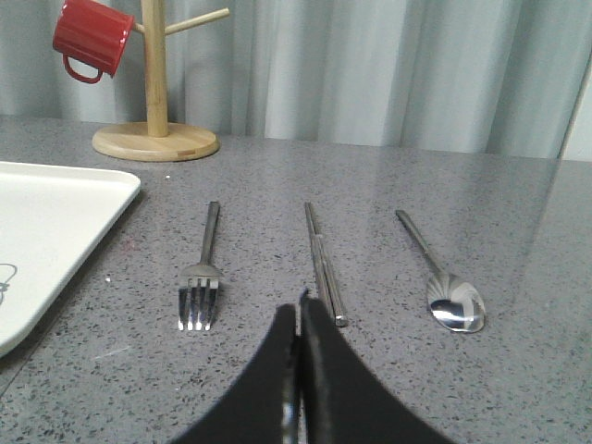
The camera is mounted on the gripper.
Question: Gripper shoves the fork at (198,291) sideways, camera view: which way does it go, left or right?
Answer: Left

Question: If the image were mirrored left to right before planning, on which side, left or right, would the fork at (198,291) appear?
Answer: Right

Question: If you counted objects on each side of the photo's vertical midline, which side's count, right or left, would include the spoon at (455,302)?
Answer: Right

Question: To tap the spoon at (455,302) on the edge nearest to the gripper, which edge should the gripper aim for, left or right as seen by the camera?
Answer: Left

